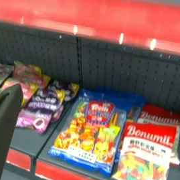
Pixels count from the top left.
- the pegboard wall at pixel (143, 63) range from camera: 61.7 cm.
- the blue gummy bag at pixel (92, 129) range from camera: 56.7 cm.
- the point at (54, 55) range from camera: 71.8 cm.
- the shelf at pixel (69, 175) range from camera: 51.4 cm.
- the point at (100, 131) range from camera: 56.3 cm.
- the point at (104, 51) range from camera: 64.1 cm.
